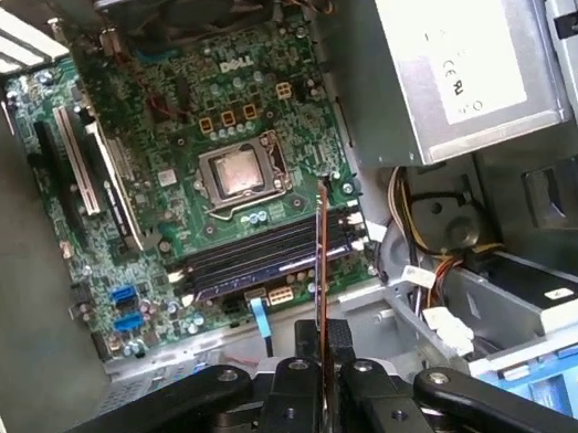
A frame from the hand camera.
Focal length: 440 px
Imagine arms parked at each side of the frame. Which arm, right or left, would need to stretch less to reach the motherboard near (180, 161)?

left

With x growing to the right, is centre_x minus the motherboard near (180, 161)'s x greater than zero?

yes

